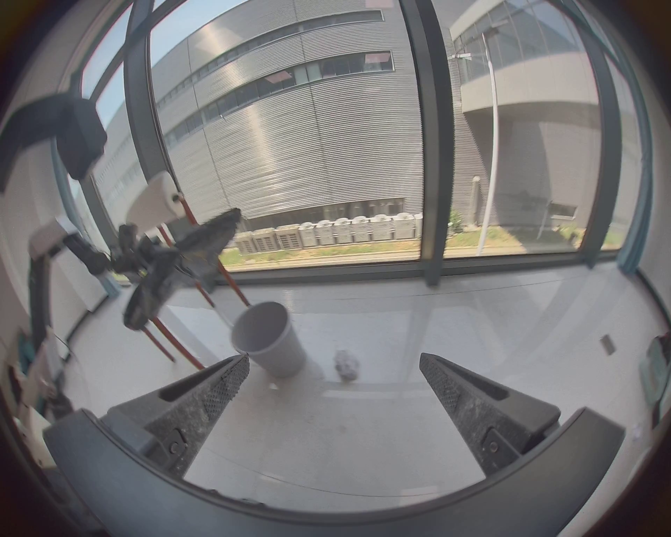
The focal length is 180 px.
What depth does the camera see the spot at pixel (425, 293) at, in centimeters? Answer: 85.2 cm
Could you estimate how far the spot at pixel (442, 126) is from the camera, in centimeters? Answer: 47.5 cm
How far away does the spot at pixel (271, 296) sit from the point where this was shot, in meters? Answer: 1.055 m
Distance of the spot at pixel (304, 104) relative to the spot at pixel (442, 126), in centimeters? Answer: 57.2 cm
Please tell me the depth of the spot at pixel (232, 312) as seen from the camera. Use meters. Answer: 0.997 m
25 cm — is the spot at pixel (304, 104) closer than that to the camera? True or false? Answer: False
